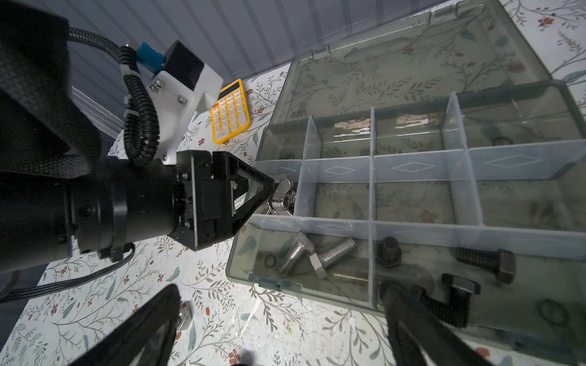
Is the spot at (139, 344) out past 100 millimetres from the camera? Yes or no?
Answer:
No
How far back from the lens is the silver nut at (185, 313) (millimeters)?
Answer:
273 millimetres
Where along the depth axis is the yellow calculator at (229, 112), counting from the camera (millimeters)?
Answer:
424 millimetres
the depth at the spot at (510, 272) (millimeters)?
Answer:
152 millimetres
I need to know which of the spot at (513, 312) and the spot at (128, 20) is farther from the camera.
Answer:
The spot at (128, 20)
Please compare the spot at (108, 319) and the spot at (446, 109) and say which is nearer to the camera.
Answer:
The spot at (446, 109)
